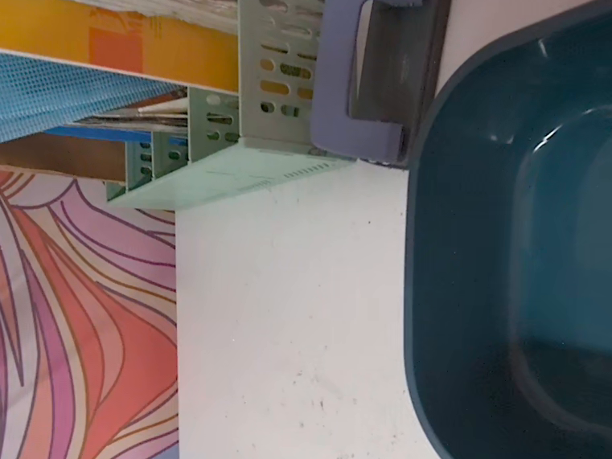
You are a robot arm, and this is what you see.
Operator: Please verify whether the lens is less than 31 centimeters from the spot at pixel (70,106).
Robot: no
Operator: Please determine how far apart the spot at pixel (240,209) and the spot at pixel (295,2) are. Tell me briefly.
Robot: That's roughly 21.1 centimeters.
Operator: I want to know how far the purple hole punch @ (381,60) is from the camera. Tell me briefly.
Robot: I'd estimate 34.9 centimeters.
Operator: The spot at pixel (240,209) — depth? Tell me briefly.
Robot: Approximately 53.3 centimeters.
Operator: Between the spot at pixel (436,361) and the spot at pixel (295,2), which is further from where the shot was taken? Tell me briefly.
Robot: The spot at pixel (295,2) is more distant.
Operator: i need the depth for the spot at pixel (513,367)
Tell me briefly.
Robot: Depth: 27.2 centimeters.
